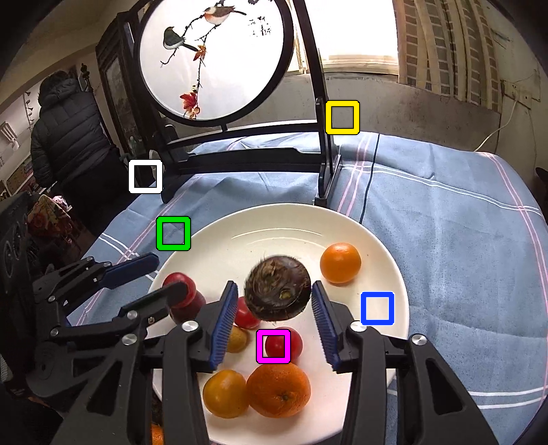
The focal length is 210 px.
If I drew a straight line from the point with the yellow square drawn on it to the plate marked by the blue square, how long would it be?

92.7 centimeters

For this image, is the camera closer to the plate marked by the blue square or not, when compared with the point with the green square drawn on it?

yes

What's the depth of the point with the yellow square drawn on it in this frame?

83.7 centimeters

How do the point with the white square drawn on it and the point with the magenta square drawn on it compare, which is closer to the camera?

the point with the magenta square drawn on it

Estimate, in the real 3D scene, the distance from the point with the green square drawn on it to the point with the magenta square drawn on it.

25.4 centimeters

